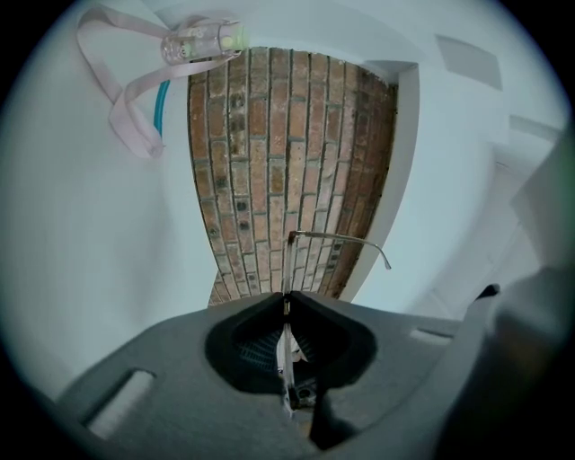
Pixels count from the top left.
I need the depth offset of the point at x=233, y=235 relative to the point at x=168, y=224, please. Answer in inches.
Roughly 9.4in.
Distance of the point at x=168, y=224 relative to the point at x=233, y=235? Answer in inches.
About 10.0in.
Which object lies further away from the lens, the point at x=367, y=249 or the point at x=399, y=188?
The point at x=367, y=249, by depth.
